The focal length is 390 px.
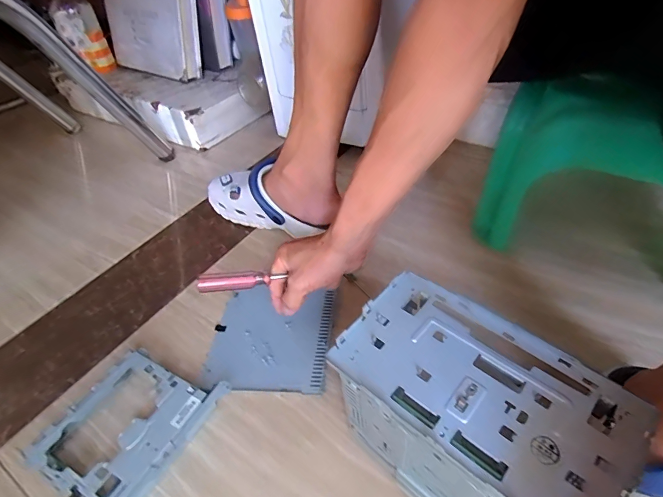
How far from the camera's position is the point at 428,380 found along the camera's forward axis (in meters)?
0.270

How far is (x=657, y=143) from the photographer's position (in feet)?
1.306

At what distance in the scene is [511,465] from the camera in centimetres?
22.5

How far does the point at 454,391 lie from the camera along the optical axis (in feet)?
0.855

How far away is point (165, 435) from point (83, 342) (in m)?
0.217

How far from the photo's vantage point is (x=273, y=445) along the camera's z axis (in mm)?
414

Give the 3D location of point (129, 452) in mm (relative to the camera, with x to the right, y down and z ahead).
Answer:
(-201, 205, 396)

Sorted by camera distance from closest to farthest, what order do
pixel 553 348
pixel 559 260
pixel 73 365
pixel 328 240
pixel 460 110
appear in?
1. pixel 553 348
2. pixel 460 110
3. pixel 328 240
4. pixel 73 365
5. pixel 559 260

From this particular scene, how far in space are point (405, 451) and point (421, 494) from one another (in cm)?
7.4

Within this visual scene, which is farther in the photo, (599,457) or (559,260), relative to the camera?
(559,260)

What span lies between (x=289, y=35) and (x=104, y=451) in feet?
2.276

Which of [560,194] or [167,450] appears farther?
[560,194]

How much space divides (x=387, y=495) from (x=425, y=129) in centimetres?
35.1

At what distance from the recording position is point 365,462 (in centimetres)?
39.0

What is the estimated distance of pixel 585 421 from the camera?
23.8 cm

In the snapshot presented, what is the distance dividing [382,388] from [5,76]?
106.0 cm

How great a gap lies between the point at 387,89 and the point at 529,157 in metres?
0.245

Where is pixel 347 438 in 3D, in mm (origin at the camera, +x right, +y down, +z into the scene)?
(18, 206, 411)

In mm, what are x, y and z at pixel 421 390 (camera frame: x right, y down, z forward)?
(64, 100, 266)

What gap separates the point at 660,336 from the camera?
43.6cm

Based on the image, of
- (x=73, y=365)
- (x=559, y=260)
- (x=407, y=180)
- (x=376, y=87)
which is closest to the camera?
(x=407, y=180)

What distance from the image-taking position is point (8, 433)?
1.493 ft

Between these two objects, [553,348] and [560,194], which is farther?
[560,194]
